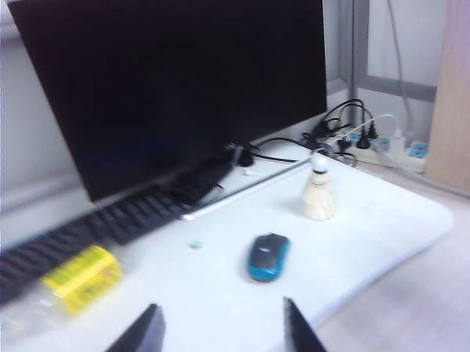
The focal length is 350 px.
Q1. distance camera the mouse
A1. 51.9 cm

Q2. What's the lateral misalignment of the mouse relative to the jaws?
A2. 2.3 cm to the right

